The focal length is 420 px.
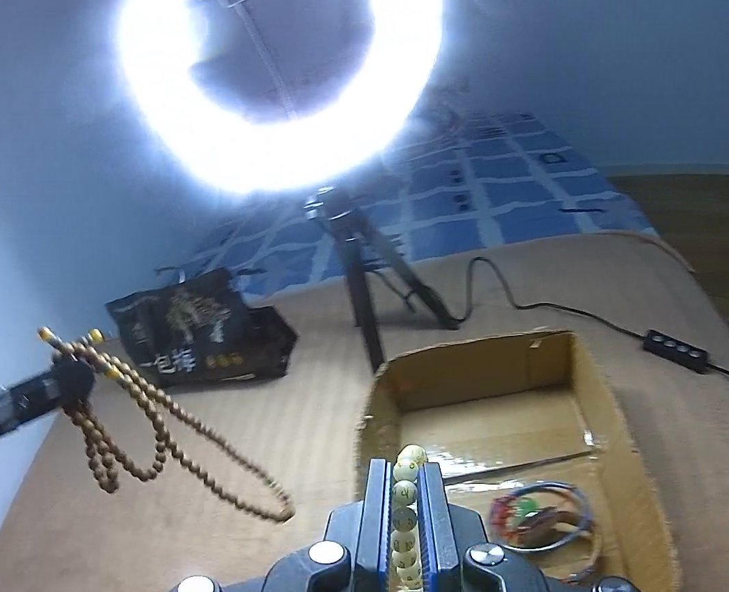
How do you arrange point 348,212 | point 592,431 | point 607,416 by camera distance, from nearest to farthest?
1. point 607,416
2. point 592,431
3. point 348,212

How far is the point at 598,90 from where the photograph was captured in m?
1.292

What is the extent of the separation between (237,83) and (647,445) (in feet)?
1.461

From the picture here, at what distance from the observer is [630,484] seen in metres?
0.203

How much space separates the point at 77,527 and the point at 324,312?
0.432m

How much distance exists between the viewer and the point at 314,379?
1.480ft

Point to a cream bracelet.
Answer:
(404, 518)

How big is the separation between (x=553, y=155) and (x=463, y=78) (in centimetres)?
30.5

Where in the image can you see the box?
(630, 433)

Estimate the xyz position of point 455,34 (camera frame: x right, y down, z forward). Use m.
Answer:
(0.299, -0.967, 1.282)

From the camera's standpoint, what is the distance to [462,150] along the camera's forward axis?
1.066 m

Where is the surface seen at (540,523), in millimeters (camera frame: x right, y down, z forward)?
(111, 141, 218)

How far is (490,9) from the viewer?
3.952 feet

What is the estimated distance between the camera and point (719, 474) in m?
0.209

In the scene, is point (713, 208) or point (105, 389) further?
point (713, 208)

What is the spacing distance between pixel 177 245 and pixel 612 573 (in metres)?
1.105

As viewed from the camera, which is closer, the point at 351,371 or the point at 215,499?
the point at 215,499

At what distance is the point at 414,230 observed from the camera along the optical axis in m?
0.712

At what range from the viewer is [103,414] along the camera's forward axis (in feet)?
1.730
